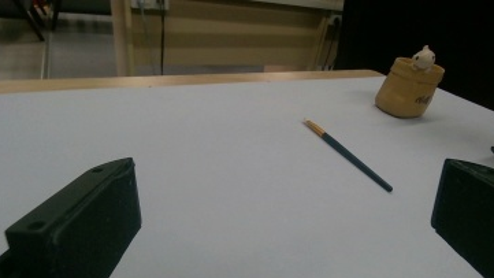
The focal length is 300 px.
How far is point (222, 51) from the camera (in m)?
1.67
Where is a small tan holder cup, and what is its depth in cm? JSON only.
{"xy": [404, 96], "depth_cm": 44.2}
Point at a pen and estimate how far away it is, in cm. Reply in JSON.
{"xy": [309, 123], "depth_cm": 37.9}
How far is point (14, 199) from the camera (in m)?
0.21
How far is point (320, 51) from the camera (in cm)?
193.5
